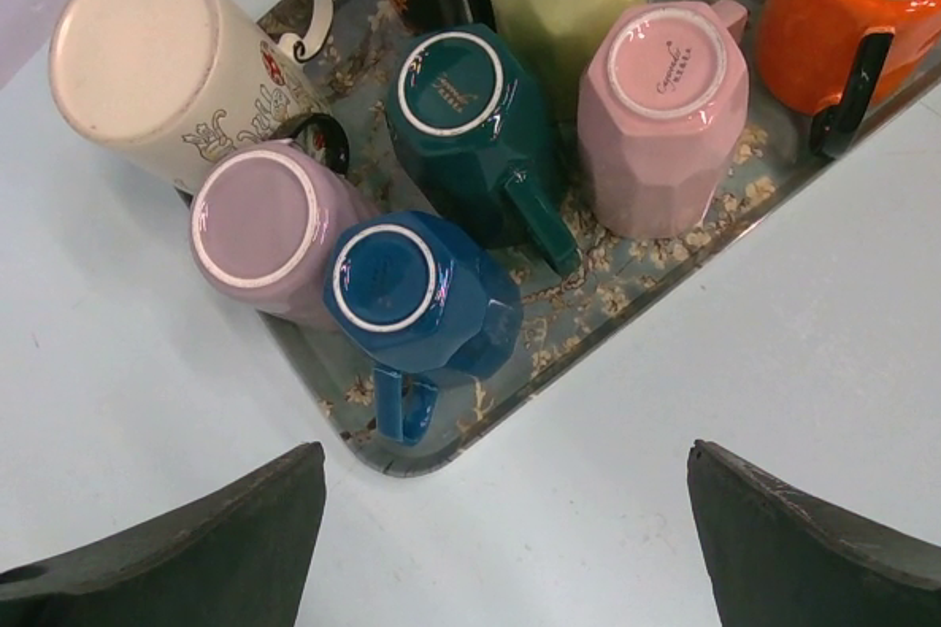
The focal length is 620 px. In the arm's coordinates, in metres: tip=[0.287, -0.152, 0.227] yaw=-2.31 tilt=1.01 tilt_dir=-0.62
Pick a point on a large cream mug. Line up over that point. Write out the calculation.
Large cream mug: pixel (170, 81)
Spot straight below the gripper: (583, 452)
Offset right in the image ≈ -0.184 m
Offset up in the image ≈ 0.181 m
Image right, in the arm's axes = (cos(yaw), sin(yaw)) = (cos(-2.31), sin(-2.31)) = (-0.674, -0.739)
Image up, in the arm's axes = (-sin(yaw), cos(yaw)) = (0.739, -0.674)
Move = offset right · image right + offset up · image up = -0.184 · (-0.674, -0.739) + 0.181 · (0.739, -0.674) = (0.258, 0.014) m
New position = tip + move = (0.287, -0.152) + (0.258, 0.014) = (0.545, -0.138) m
Distance to move = √(0.258² + 0.014²) = 0.258 m
Already lined up (within 0.02 m)? 0.258 ≥ 0.02, so no
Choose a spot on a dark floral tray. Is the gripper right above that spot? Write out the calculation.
Dark floral tray: pixel (626, 273)
Spot straight below the gripper: (583, 452)
Offset right in the image ≈ 0.027 m
Offset up in the image ≈ 0.103 m
Image right, in the arm's axes = (cos(yaw), sin(yaw)) = (cos(-2.31), sin(-2.31)) = (-0.674, -0.739)
Image up, in the arm's axes = (-sin(yaw), cos(yaw)) = (0.739, -0.674)
Move = offset right · image right + offset up · image up = 0.027 · (-0.674, -0.739) + 0.103 · (0.739, -0.674) = (0.058, -0.089) m
New position = tip + move = (0.287, -0.152) + (0.058, -0.089) = (0.345, -0.241) m
Distance to move = √(0.058² + (-0.089)²) = 0.106 m
Lined up (within 0.02 m)? 0.106 ≥ 0.02, so no
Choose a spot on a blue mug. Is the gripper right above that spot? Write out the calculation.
Blue mug: pixel (414, 289)
Spot straight below the gripper: (583, 452)
Offset right in the image ≈ -0.060 m
Offset up in the image ≈ 0.070 m
Image right, in the arm's axes = (cos(yaw), sin(yaw)) = (cos(-2.31), sin(-2.31)) = (-0.674, -0.739)
Image up, in the arm's axes = (-sin(yaw), cos(yaw)) = (0.739, -0.674)
Move = offset right · image right + offset up · image up = -0.060 · (-0.674, -0.739) + 0.070 · (0.739, -0.674) = (0.092, -0.003) m
New position = tip + move = (0.287, -0.152) + (0.092, -0.003) = (0.379, -0.155) m
Distance to move = √(0.092² + (-0.003)²) = 0.092 m
Lined up (within 0.02 m)? 0.092 ≥ 0.02, so no
